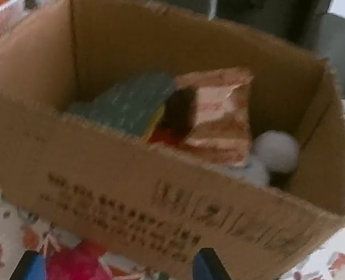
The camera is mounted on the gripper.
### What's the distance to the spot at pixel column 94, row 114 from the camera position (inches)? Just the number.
10.0

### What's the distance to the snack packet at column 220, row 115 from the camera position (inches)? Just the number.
9.5

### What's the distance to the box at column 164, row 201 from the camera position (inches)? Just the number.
6.3

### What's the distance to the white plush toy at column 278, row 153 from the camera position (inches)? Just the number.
9.6

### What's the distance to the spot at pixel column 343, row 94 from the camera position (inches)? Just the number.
20.5

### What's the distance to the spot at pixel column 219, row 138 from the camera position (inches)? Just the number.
9.6

